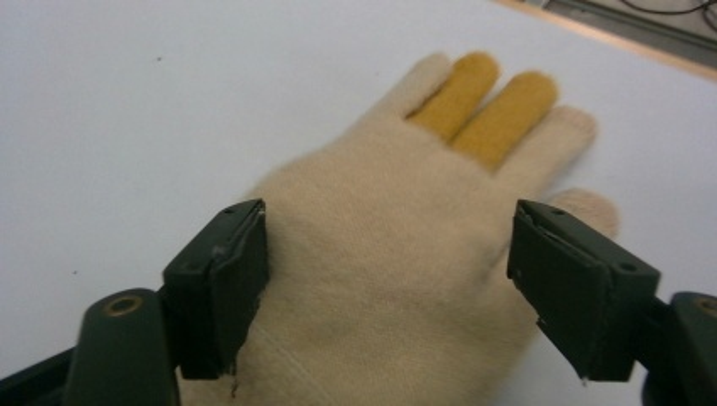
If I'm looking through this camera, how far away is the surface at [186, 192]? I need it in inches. Roughly 5.6 inches.
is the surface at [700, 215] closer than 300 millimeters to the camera Yes.
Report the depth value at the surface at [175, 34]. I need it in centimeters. Roughly 18.3 centimeters.
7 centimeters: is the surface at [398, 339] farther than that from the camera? Yes.
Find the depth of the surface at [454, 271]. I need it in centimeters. Roughly 10.1 centimeters.
